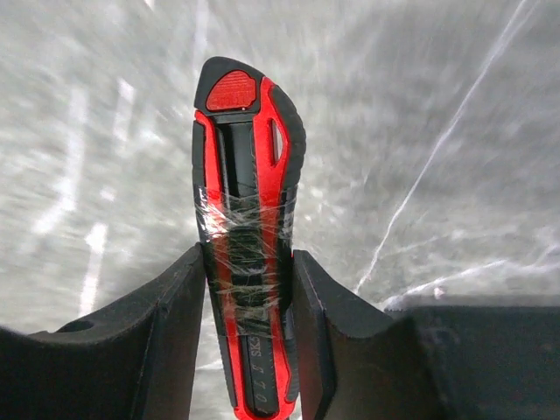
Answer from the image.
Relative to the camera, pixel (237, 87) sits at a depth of 124 mm.
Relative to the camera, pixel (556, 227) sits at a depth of 272 mm.
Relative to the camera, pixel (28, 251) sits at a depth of 330 mm.
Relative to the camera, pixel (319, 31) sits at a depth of 287 mm.
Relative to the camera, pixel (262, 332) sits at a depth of 142 mm.
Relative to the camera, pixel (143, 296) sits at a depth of 93 mm.
